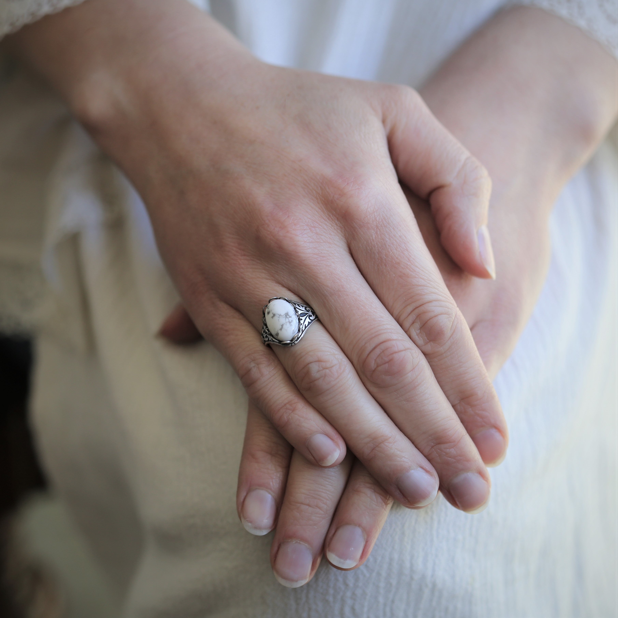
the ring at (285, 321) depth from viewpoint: 10 in
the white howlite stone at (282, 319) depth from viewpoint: 10 in
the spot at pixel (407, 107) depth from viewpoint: 11 in
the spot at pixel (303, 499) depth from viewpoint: 10 in
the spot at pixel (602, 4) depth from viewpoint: 13 in
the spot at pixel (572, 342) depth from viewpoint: 13 in
